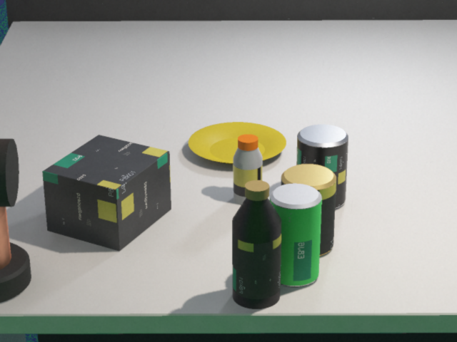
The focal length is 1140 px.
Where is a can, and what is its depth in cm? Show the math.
Position in the image: (298, 233)
Endpoints: (295, 184), (295, 286)
Apparent size = 286 - 184 = 102 px
Actual size ≈ 13.3 cm
Depth = focal length * actual size / apparent size = 1140 * 13.3 / 102 = 148.6 cm
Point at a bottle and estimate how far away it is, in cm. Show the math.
Position in the image: (246, 165)
Endpoints: (233, 169), (262, 169)
Apparent size = 262 - 233 = 29 px
Actual size ≈ 4.2 cm
Depth = focal length * actual size / apparent size = 1140 * 4.2 / 29 = 165.1 cm
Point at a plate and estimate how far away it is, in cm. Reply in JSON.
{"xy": [225, 140], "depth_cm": 187.7}
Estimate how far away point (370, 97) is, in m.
2.05
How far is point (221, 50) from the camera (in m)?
2.27
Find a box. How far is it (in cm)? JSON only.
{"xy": [107, 192], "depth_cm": 153.0}
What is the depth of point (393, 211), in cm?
166.5
